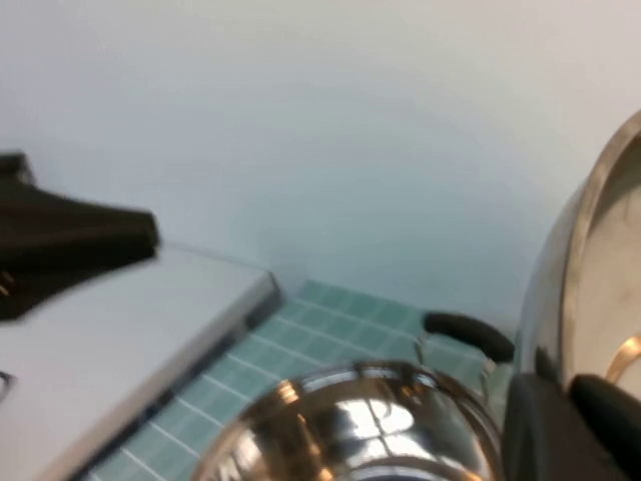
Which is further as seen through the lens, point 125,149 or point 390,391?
point 125,149

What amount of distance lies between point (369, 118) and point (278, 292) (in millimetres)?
409

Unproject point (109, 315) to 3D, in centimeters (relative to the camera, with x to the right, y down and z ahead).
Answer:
(-32.2, 9.4, 94.0)

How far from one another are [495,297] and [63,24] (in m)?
0.661

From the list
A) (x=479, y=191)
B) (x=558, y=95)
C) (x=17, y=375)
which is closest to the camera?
(x=558, y=95)

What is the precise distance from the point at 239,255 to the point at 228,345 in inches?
5.32

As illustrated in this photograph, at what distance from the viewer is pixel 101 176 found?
1041 mm

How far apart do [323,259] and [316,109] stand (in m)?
0.220

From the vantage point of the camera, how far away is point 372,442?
510mm

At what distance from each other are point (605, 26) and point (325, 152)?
0.308 metres

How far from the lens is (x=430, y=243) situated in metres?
0.624

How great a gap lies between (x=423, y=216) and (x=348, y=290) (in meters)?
0.195

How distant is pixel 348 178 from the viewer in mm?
644

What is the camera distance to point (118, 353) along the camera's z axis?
0.852m

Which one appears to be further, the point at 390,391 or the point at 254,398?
the point at 254,398

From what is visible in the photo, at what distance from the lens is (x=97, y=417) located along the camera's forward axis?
0.757 metres

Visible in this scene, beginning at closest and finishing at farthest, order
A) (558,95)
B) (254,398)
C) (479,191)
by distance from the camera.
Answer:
1. (558,95)
2. (479,191)
3. (254,398)

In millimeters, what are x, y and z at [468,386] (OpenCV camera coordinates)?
(144, 127, 587)

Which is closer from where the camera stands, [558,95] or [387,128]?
[558,95]

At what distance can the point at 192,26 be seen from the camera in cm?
65.2

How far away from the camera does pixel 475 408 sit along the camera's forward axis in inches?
17.37

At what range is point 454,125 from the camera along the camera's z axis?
513 mm

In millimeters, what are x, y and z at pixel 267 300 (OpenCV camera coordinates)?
(-79, 71, 936)
